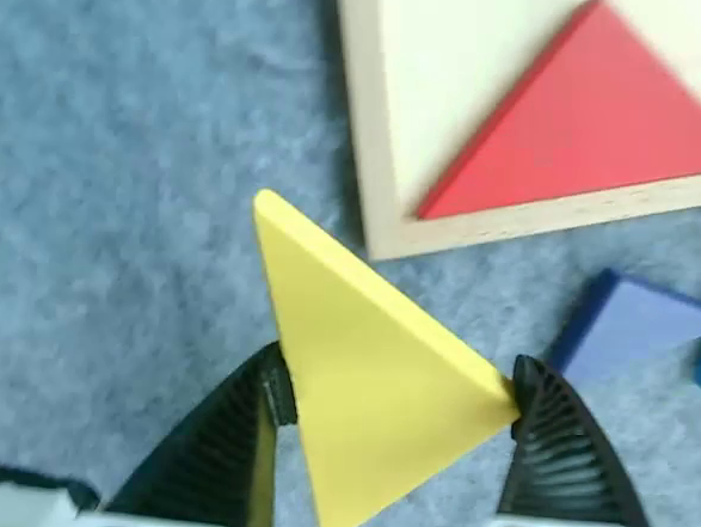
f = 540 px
the spot at (395,65) depth (from camera)	136 millimeters
depth order the spot at (115,331) vs the red triangle at (589,109) - farther	The spot at (115,331)
greater camera distance (the square wooden tray at (360,155), the spot at (564,514))	The square wooden tray at (360,155)
which farther the spot at (517,470) or the grey carpet at (124,155)	The grey carpet at (124,155)
nearer to lens (the spot at (565,415) / the spot at (355,6))	The spot at (565,415)
